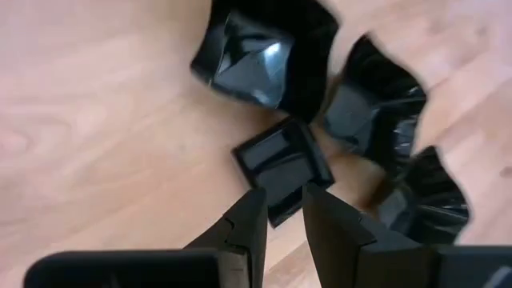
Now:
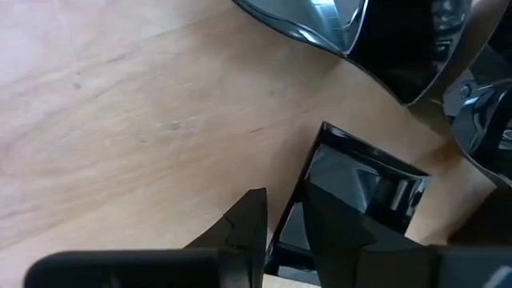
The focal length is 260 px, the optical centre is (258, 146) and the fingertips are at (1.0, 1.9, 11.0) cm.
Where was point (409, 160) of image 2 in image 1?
[324, 156]
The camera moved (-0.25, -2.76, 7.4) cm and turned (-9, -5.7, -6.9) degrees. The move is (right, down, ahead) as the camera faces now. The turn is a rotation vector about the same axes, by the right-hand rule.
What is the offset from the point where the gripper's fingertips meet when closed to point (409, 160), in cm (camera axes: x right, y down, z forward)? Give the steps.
Match in image 1: (324, 156)
Lens distortion: small
Corrected for the turn = (324, 156) rotated by (9, 5.7, 6.9) degrees = (353, 125)
Shift in x = 353 - 409 = -56 px
Pixels from centre = 353 - 258 = 95 px
Depth = (focal length * move right - pixels from centre * move ahead) / shift = (260 * (-0.25) - 95 * 7.4) / (-56) = (-65 - 703) / (-56) = -768 / (-56) = 13.7 cm
Right of the camera = (x - centre x) * depth / focal length = (409 - 258) * 13.7 / 260 = 8.0 cm
Down from the camera = (y - centre y) * depth / focal length = (160 - 146) * 13.7 / 260 = 0.7 cm
From the fingertips = (right, down, depth) - fingertips = (8.0, 0.7, 13.7) - (1.0, 1.9, 11.0) = (7.0, -1.2, 2.7) cm
Between the fingers? no
